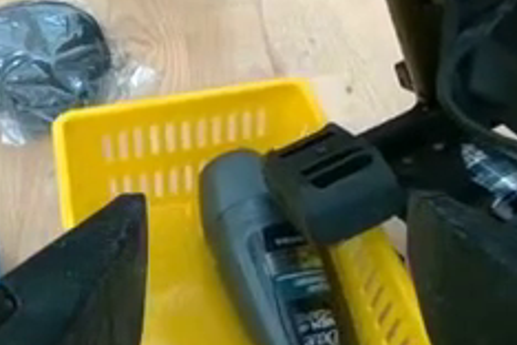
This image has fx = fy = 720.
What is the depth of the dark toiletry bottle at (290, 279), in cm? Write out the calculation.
Real size ~ 3.9 cm
Edges: (235, 308), (325, 262)
Size in pixels = sqrt((325 - 235)**2 + (308 - 262)**2) = 101 px
Distance = focal length * real size / size in pixels = 720 * 3.9 / 101 = 27.8 cm
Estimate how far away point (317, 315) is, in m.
0.26
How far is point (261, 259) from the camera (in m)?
0.28
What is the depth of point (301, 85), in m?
0.32
